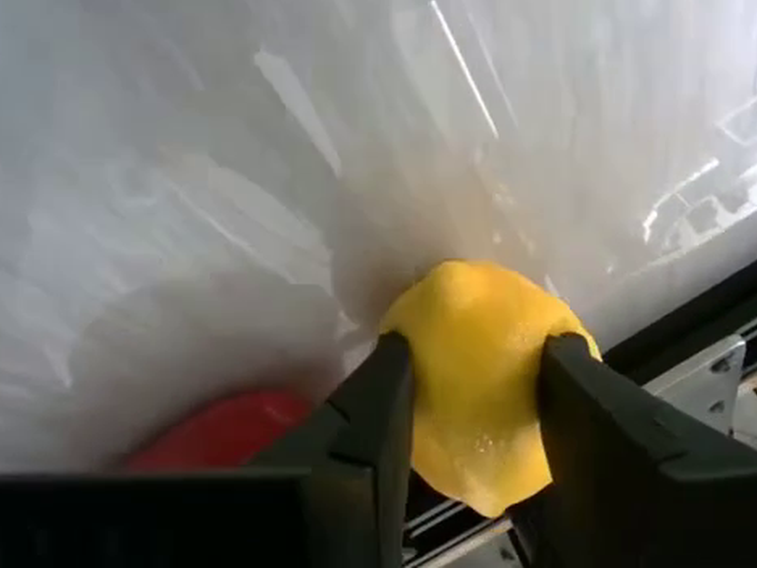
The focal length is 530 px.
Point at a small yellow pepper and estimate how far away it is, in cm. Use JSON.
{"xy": [475, 397], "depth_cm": 10.0}
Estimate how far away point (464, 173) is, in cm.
11.0
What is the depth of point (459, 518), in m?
0.220
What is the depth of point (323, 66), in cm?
8.6
